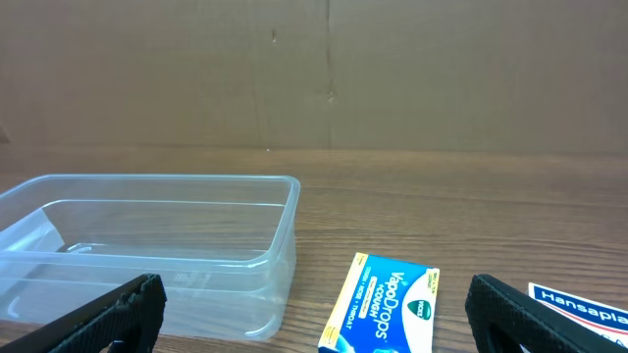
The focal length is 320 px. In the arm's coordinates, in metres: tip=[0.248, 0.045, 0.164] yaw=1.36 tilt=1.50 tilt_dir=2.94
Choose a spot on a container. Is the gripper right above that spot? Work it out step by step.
Container: pixel (99, 228)
Going straight down, the gripper lands: below the image
Error right in the image ≈ -0.283 m
Error up in the image ≈ 0.250 m
Image right, in the arm's axes = (cos(yaw), sin(yaw)) = (cos(1.36), sin(1.36)) = (0.209, 0.978)
Image up, in the arm's axes = (-sin(yaw), cos(yaw)) = (-0.978, 0.209)
Move = error right · image right + error up · image up = -0.283 · (0.209, 0.978) + 0.250 · (-0.978, 0.209) = (-0.304, -0.225) m
Goal = tip + move = (0.248, 0.045) + (-0.304, -0.225) = (-0.056, -0.180) m
Length of the move = √((-0.304)² + (-0.225)²) = 0.378 m
Lined up (within 0.02 m)? 0.378 ≥ 0.02, so no
